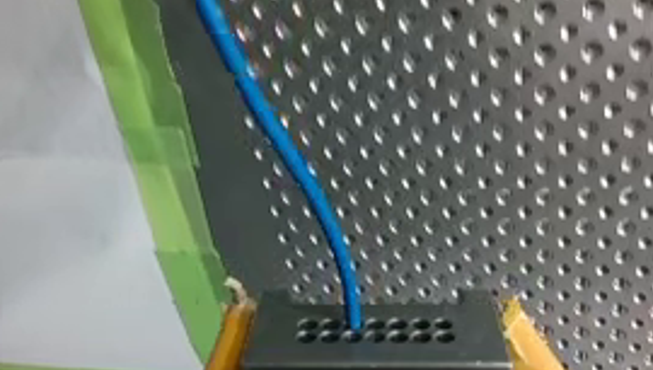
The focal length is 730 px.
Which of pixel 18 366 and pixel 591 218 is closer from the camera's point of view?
pixel 591 218

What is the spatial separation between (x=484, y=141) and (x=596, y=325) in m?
0.140

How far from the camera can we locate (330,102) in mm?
371

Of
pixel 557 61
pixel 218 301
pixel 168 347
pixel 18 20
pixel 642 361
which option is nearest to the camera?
pixel 557 61

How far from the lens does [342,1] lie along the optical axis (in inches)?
13.50

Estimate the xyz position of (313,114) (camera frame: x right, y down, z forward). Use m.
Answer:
(-0.007, -0.036, 0.378)

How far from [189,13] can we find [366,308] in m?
0.270

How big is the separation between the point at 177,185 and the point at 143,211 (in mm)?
37

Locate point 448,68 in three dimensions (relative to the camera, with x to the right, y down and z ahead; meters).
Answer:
(0.058, -0.055, 0.345)

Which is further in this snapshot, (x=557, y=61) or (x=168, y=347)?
(x=168, y=347)

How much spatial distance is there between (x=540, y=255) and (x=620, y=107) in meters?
0.100

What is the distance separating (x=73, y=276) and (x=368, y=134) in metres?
0.253

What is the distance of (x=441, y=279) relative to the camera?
0.425 metres

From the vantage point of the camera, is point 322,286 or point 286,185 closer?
point 286,185

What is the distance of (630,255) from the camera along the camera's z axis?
15.05 inches

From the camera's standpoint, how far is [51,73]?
411 millimetres

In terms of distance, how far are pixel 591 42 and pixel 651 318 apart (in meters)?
0.173

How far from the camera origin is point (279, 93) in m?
0.377

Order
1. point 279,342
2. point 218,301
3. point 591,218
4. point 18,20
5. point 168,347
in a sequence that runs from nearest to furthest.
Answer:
point 279,342 < point 591,218 < point 18,20 < point 218,301 < point 168,347

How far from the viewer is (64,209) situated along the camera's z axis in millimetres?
472

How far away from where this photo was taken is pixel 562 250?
15.29 inches

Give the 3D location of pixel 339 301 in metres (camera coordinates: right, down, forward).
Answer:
(0.008, 0.073, 0.455)

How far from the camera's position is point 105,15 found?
375 mm
